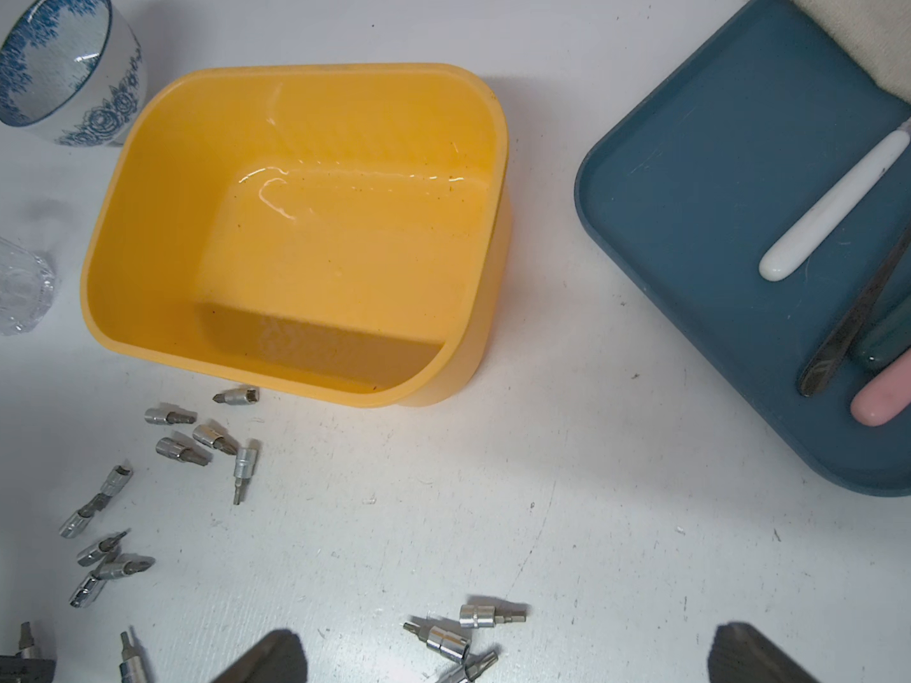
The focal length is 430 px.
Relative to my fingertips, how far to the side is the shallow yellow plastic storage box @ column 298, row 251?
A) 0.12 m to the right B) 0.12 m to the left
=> B) 0.12 m to the left
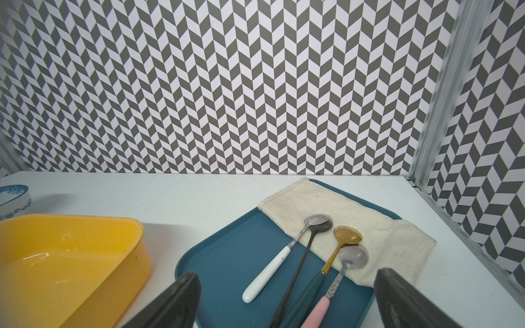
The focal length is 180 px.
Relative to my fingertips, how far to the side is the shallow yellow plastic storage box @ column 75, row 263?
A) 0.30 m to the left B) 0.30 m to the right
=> A) 0.30 m to the left
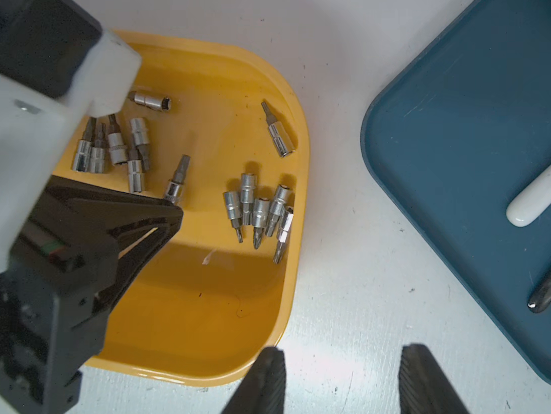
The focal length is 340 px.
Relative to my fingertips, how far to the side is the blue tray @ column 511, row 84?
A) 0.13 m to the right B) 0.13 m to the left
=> A) 0.13 m to the right
